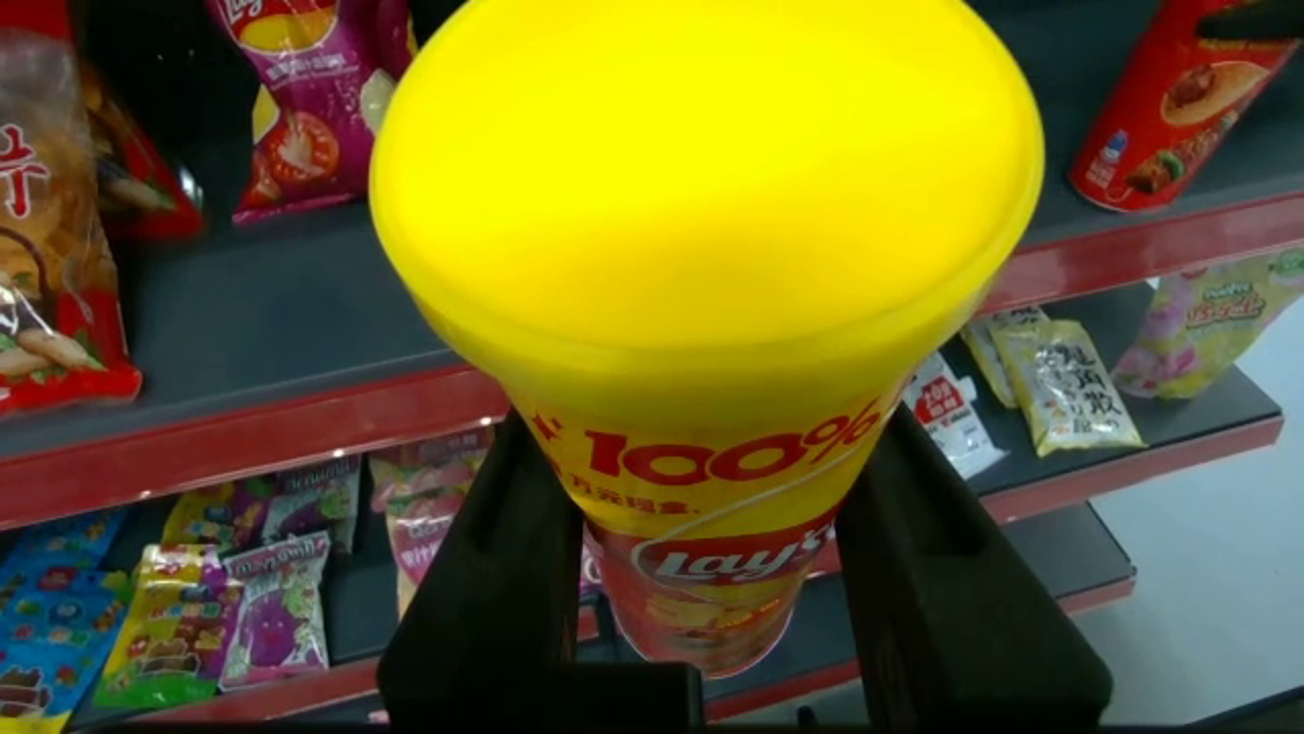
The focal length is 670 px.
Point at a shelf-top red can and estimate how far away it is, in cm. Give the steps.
Location: (1192, 80)
Opposite edges: (1126, 69), (1219, 141)
Apparent span = sqrt((1219 - 1126)^2 + (141 - 69)^2) = 118 px
Actual span ≈ 6.8 cm
Distance from the camera = focal length * actual span / apparent span = 670 * 6.8 / 118 = 38.6 cm
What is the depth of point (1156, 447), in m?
0.823
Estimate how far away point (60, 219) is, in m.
0.378
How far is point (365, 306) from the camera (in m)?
0.406
